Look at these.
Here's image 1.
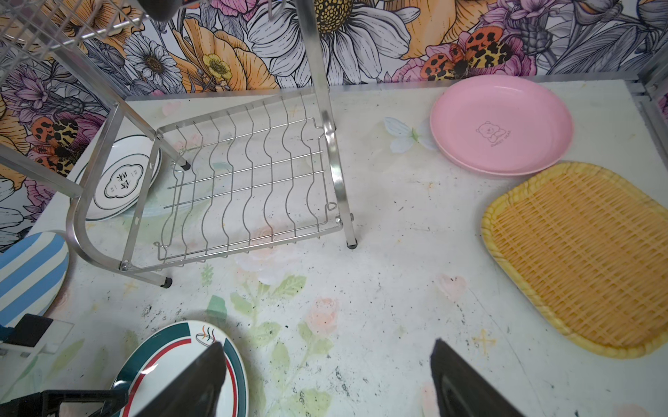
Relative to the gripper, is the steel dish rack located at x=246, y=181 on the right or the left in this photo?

left

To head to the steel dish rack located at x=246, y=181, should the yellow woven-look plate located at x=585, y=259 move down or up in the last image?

up

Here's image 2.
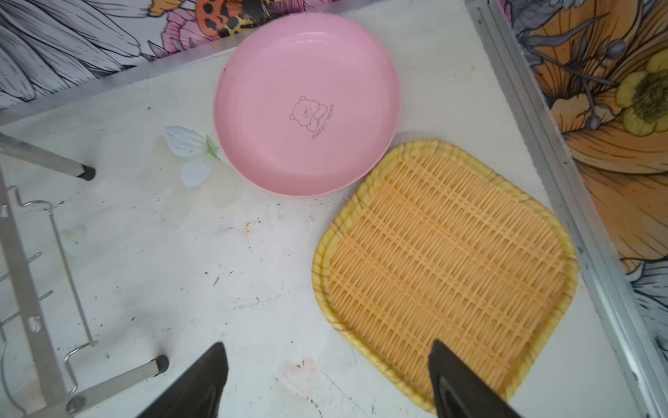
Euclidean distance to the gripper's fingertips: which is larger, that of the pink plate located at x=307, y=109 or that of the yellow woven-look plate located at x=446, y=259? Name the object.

the pink plate

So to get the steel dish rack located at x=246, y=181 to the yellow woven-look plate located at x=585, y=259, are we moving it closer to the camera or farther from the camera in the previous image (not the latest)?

closer

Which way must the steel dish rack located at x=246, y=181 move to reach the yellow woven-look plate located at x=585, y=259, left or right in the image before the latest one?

right

